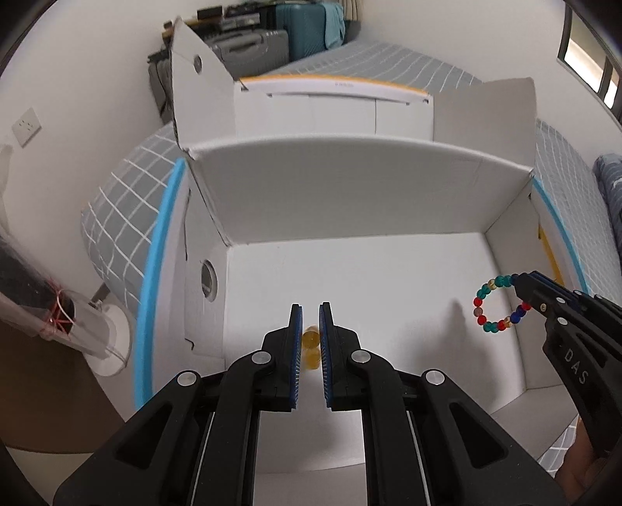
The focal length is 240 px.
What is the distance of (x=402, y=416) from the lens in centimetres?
4.9

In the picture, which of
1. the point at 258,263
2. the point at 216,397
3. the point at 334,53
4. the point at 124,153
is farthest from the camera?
the point at 334,53

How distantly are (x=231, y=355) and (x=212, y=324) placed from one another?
0.119 ft

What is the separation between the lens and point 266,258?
0.763 ft

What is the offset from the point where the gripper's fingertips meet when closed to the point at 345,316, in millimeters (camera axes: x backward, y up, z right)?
(-78, -19, 32)

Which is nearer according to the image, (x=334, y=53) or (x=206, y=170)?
(x=206, y=170)

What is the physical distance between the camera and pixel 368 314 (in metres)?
0.210

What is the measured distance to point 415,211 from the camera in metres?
0.218

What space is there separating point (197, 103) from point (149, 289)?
0.157 metres

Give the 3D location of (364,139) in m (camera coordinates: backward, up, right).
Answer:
(-0.146, 0.079, 0.038)

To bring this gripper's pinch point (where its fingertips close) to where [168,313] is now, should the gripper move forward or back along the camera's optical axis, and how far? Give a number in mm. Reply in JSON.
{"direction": "back", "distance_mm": 28}

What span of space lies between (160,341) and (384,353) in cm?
17.6

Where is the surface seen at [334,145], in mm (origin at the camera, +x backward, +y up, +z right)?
(-148, 74, 17)

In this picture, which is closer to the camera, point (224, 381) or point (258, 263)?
point (224, 381)

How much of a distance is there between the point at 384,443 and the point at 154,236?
0.128m

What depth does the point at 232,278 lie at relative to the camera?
0.727 feet

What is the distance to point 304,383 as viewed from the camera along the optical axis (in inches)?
7.01

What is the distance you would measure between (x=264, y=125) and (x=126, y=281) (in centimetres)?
29.4

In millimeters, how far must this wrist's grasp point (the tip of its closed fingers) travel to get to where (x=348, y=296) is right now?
94

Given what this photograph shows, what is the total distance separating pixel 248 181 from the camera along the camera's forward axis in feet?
0.550

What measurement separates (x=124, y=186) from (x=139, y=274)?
0.551 ft

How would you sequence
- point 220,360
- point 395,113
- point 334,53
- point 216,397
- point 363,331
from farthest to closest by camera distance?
1. point 334,53
2. point 395,113
3. point 363,331
4. point 220,360
5. point 216,397

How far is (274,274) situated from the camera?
0.225 meters

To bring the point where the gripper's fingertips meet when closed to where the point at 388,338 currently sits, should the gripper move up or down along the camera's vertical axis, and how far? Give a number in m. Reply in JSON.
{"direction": "down", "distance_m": 0.039}

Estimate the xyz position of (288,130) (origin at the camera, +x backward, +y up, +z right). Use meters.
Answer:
(-0.331, 0.193, -0.032)

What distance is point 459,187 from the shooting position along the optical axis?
0.614 feet

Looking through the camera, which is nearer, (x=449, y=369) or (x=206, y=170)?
(x=206, y=170)
